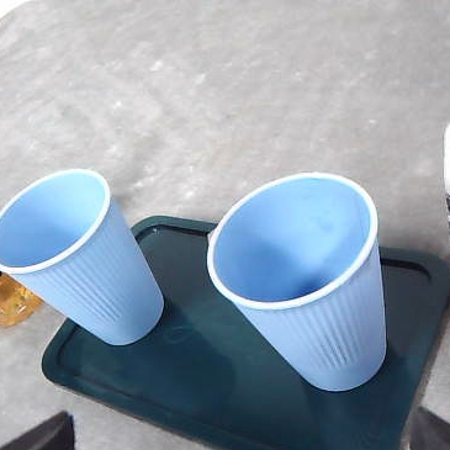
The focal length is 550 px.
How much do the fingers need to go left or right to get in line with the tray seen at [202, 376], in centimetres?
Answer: Around 2.6 centimetres left.
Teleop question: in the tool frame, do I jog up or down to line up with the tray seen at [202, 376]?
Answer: You'd move down.
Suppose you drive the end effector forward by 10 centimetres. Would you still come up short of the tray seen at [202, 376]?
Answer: Yes.
